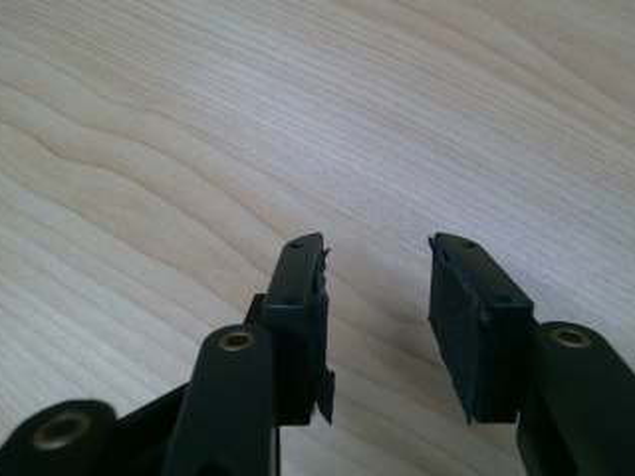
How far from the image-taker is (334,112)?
15.1 cm

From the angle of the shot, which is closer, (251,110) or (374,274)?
(374,274)

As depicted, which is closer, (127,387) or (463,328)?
(463,328)

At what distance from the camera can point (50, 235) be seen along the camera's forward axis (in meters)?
0.151

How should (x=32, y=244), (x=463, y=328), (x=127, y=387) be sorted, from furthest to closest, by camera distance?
1. (x=32, y=244)
2. (x=127, y=387)
3. (x=463, y=328)

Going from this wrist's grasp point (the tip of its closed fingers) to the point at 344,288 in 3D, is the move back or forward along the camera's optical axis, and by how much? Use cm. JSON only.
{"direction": "forward", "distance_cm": 1.9}

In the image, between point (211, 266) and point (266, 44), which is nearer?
point (211, 266)

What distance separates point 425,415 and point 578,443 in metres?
0.070

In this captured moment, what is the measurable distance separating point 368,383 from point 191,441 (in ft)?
0.256

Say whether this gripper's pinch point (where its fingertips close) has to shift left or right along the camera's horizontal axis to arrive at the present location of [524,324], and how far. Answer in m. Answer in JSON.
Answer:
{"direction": "right", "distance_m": 0.018}

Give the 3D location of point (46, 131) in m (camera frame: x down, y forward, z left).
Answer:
(-0.040, 0.166, 0.101)

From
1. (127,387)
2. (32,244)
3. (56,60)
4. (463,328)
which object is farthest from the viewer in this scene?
(56,60)

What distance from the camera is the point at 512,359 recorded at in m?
0.070

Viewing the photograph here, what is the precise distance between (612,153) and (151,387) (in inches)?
6.29

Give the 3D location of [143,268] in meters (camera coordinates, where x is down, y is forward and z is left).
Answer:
(0.010, 0.142, 0.055)

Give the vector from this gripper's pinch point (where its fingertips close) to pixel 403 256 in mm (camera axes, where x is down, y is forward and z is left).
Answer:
(-1, 20, -11)

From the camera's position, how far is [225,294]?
0.135m

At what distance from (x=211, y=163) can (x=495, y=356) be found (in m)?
0.114

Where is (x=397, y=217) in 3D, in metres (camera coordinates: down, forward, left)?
(-0.007, 0.136, -0.026)

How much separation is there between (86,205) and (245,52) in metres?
0.080

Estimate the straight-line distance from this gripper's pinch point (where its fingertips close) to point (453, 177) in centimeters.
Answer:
4.6

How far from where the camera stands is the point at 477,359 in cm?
7.1

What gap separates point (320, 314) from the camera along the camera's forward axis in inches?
3.16

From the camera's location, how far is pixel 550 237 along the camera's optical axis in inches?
4.99

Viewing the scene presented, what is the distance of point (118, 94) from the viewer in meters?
0.167

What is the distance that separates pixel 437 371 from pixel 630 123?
10.3 cm

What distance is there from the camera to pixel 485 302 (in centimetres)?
7.0
